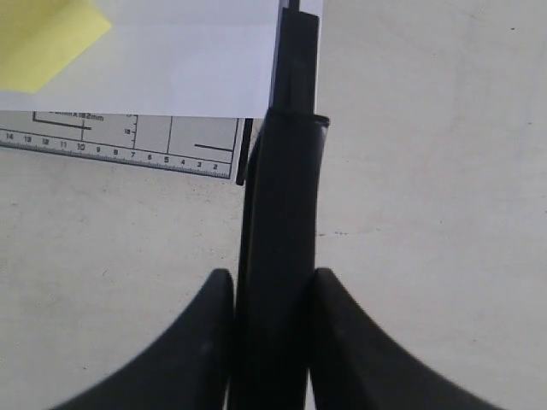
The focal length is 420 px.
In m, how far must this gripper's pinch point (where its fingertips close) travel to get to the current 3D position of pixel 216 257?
0.20

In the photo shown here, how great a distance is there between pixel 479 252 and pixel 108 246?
0.916 feet

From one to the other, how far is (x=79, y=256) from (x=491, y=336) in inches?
12.72

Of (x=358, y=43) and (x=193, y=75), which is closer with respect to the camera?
(x=193, y=75)

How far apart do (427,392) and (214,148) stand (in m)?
0.21

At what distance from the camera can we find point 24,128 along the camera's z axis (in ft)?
0.82

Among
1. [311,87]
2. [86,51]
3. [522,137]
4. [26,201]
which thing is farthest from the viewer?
[522,137]

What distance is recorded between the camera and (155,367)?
0.07 metres

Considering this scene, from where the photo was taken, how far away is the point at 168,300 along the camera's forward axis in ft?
1.03

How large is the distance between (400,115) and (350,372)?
0.861ft

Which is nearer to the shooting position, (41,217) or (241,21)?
(241,21)

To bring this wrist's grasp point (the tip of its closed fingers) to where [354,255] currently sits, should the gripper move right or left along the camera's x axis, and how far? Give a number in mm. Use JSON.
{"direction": "right", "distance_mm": 63}

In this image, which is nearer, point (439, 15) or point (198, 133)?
point (198, 133)

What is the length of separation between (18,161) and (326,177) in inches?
8.38

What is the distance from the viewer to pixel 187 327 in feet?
0.28

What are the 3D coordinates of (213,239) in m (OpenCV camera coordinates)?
(-0.043, 0.039, 0.309)

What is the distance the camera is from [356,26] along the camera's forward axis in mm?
293

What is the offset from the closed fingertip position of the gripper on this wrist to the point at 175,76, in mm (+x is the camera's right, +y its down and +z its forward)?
(-57, -98, 133)

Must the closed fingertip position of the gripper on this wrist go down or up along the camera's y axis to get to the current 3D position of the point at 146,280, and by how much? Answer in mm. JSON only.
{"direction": "down", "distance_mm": 37}

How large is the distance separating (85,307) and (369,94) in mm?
257

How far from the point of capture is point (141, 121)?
256 mm

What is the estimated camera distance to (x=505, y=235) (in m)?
0.33

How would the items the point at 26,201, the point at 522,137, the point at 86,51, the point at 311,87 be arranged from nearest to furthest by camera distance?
the point at 311,87
the point at 86,51
the point at 26,201
the point at 522,137

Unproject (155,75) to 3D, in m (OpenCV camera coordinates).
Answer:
(-0.069, -0.066, 0.252)

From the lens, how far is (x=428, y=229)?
32.3 cm

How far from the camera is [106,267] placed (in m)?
0.31

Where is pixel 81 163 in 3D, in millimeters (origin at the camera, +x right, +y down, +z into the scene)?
(-131, -16, 292)
